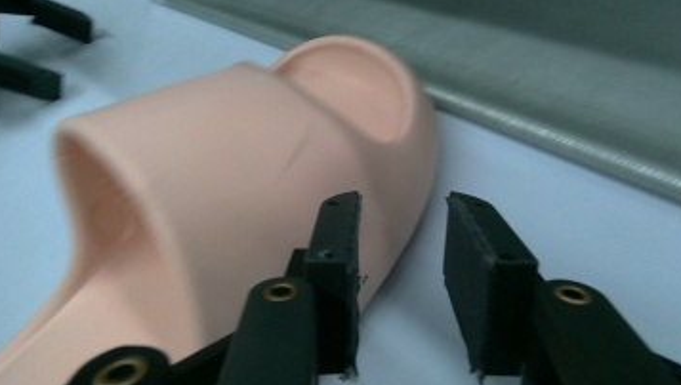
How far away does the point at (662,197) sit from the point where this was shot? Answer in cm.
15.1
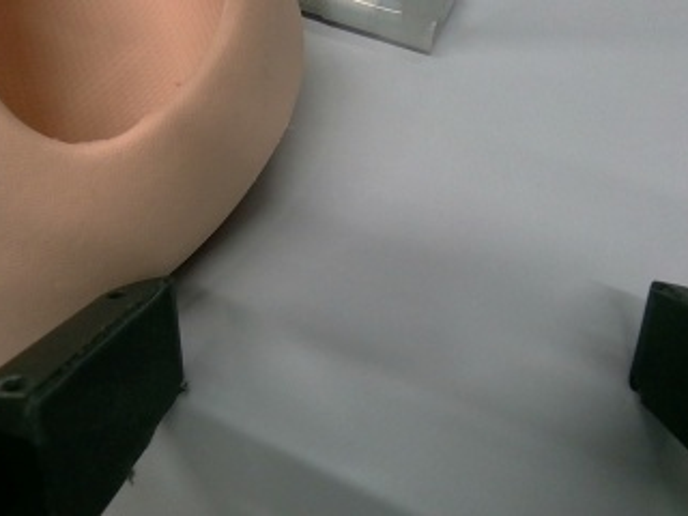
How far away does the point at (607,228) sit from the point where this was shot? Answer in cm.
11.6
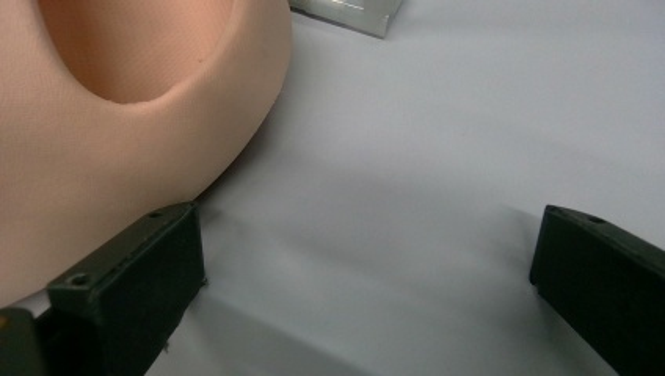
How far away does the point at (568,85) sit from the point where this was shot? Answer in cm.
13.2
